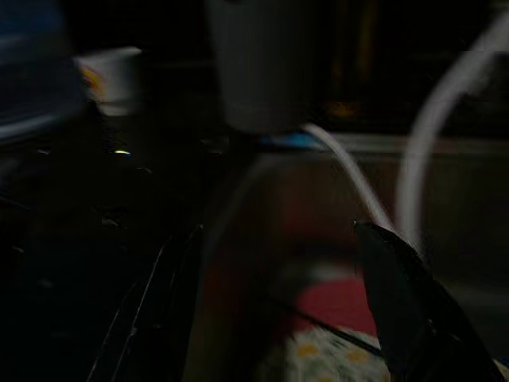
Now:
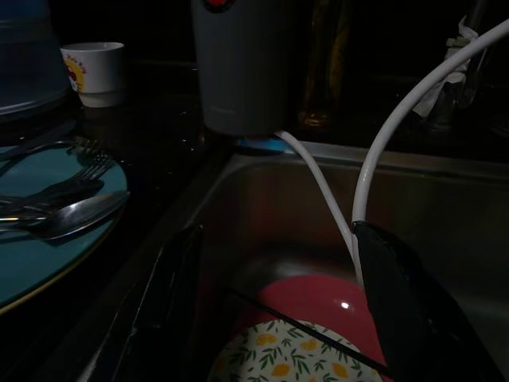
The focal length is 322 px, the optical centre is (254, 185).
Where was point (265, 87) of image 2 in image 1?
[288, 78]
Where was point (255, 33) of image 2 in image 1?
[274, 19]
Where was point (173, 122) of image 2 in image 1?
[194, 124]
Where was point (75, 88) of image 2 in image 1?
[93, 98]
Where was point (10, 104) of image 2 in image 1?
[34, 120]
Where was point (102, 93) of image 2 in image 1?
[120, 101]
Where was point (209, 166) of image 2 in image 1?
[234, 168]
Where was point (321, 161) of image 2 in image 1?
[355, 153]
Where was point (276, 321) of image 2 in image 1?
[316, 330]
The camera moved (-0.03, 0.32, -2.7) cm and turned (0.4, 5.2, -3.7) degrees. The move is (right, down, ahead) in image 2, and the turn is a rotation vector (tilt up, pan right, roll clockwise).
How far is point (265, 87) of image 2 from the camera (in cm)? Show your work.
Match in image 1: (288, 78)
Lens distortion: small
Without the rotation = (288, 78) rotated by (-0.4, -5.2, 3.7) degrees = (265, 83)
Disparity in y = 83 - 87 = -4 px, too small to triangulate
Estimated depth ≈ 36.4 cm
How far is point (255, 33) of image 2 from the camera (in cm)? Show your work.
Match in image 1: (274, 19)
Lens distortion: small
Without the rotation = (274, 19) rotated by (-0.4, -5.2, 3.7) degrees = (255, 23)
Disparity in y = 23 - 33 = -10 px
Pixels from centre = 23 - 185 = -162 px
Depth = (focal length · move down - pixels from centre · move ahead) / disparity = (322 · 0.32 - (-162) · (-2.7)) / (-10) = (103.04 - 437.4) / (-10) = -334.36 / (-10) = 33.4 cm
